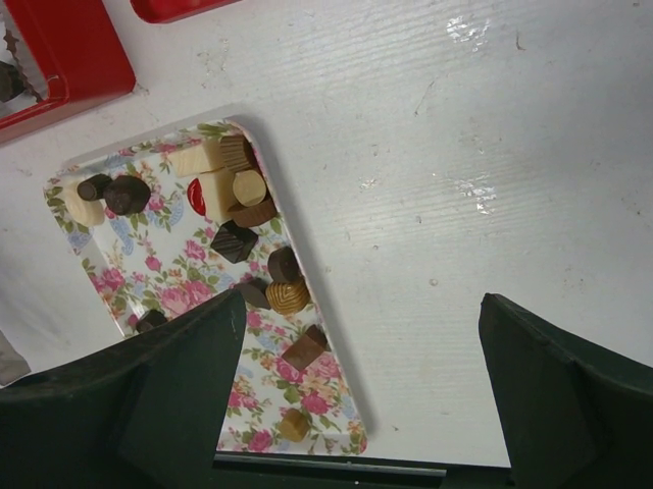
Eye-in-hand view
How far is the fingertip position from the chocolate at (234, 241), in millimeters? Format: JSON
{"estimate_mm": 197}
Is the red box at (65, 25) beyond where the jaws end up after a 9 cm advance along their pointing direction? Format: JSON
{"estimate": true}
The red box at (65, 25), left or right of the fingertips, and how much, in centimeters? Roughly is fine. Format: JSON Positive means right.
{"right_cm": -18}
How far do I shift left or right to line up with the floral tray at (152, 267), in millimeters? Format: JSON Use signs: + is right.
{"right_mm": -183}
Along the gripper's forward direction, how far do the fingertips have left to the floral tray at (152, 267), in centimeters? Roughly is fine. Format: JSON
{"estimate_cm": 15}
